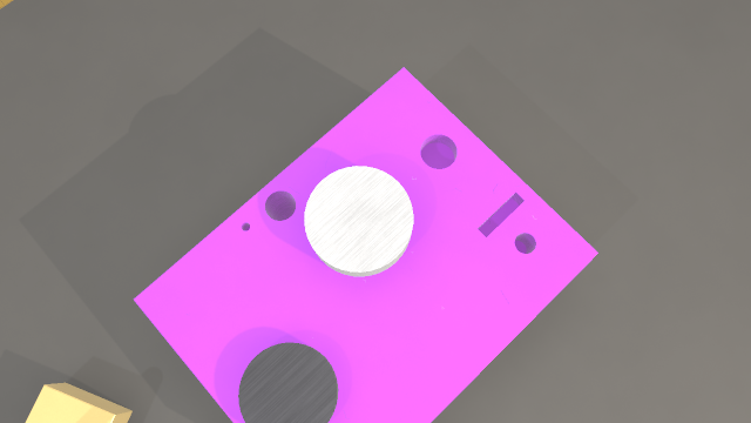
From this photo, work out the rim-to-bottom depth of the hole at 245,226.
9 mm
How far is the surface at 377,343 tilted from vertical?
90 degrees
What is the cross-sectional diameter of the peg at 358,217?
53 mm
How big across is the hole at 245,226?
5 mm
